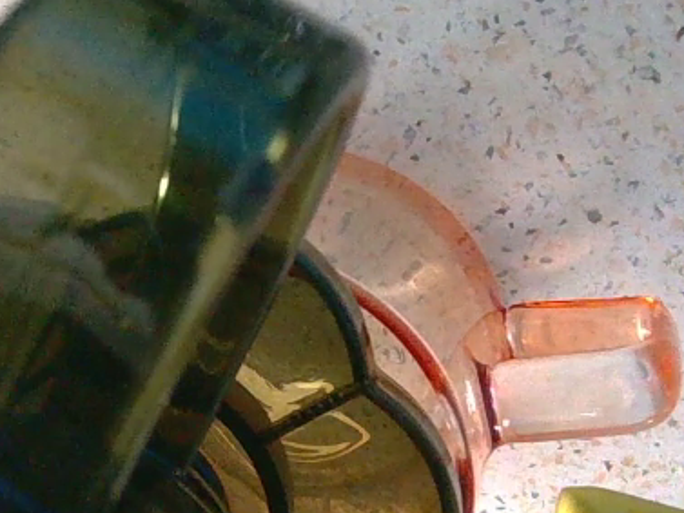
- what is distance of the point at 508,189 to the camera
Answer in a sentence.
- Its depth is about 18.3 centimeters.
- In the actual world, the point at 445,8 is how far from the point at 523,104? Tell me briefly.
- About 3.1 centimeters, straight-line.
- Please estimate how far the point at 416,127 lies from the point at 508,189. Answer in a sentence.
- That's roughly 2.8 centimeters.
- What distance is there between the point at 612,232 and the point at 514,455? Answer in a sentence.
- I get 6.5 centimeters.
- What is the distance between the camera and the point at 523,104? Tell me briefly.
- 17.9 centimeters.
